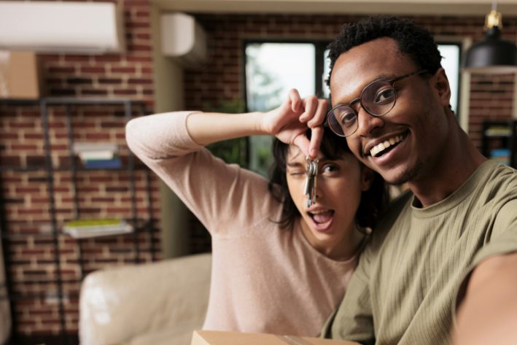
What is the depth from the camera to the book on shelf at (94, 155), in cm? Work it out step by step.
Opposite edges: (72, 150), (118, 150)
Real size parallel to the image plane ≈ 30.2 cm
Size in the image = 118 - 72 = 46 px
Focal length ≈ 470 px
Distance from the camera = focal length · real size / size in the image = 470 · 30.2 / 46 = 308.6 cm
